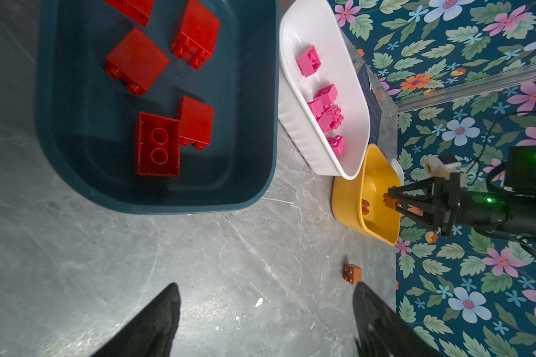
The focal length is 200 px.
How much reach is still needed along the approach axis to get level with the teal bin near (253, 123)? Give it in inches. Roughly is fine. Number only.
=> 6
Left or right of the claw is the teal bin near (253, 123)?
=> left
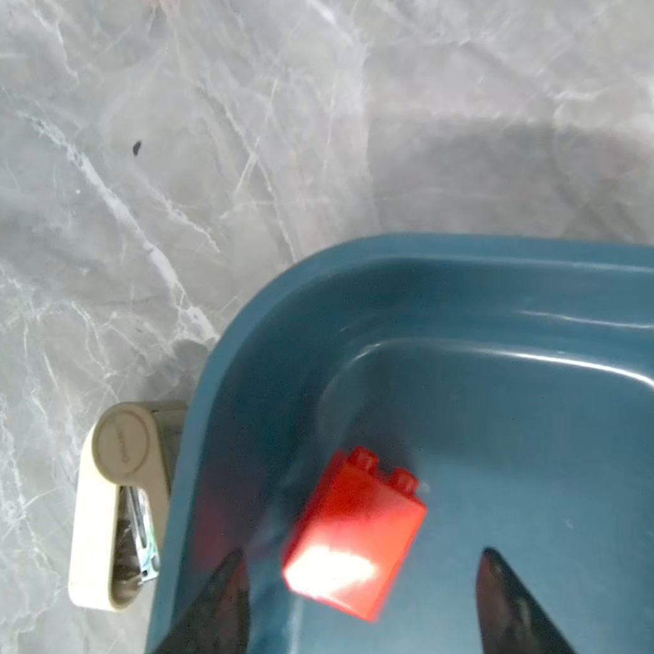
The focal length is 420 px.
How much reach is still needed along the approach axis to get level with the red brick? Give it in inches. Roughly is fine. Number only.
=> 1
